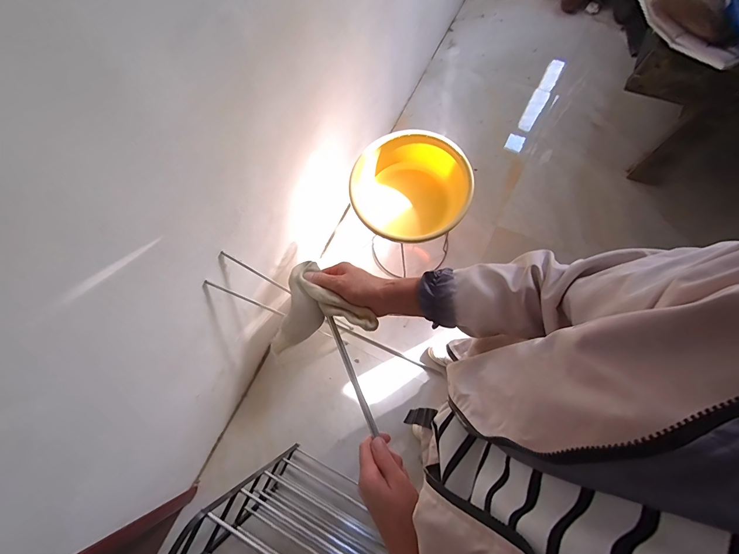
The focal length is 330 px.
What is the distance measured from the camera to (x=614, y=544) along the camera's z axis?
0.582ft

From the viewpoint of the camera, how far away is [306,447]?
4.533ft

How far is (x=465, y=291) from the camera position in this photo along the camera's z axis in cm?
42.0

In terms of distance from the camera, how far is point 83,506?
2.884 feet

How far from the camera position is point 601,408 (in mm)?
209

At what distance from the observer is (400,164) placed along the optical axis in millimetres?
1118

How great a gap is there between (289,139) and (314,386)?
98.4 centimetres

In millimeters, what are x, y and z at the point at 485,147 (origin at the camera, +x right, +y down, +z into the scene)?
(570, -636, 1640)

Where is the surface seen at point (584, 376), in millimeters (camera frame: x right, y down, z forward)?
(147, 68, 227)

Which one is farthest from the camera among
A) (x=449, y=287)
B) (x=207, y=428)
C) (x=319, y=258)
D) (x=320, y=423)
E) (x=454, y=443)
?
(x=319, y=258)

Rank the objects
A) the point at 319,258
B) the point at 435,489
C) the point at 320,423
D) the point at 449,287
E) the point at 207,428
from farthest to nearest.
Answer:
the point at 319,258, the point at 320,423, the point at 207,428, the point at 449,287, the point at 435,489

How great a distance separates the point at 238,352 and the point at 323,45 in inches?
40.87

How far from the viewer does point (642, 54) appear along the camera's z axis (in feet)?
4.221

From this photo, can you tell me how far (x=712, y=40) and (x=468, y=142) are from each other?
898 millimetres

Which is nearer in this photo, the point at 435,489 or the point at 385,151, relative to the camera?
the point at 435,489

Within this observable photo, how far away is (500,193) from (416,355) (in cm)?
91.3

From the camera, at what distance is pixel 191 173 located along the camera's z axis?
2.635ft

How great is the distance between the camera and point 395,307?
0.466 m

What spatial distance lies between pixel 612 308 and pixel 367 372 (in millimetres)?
1226

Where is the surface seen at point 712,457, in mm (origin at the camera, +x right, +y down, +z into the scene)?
(148, 78, 144)

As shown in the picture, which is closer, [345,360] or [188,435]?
[345,360]

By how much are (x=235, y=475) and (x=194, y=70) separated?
1.388 metres

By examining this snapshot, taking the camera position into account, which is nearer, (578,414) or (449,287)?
(578,414)
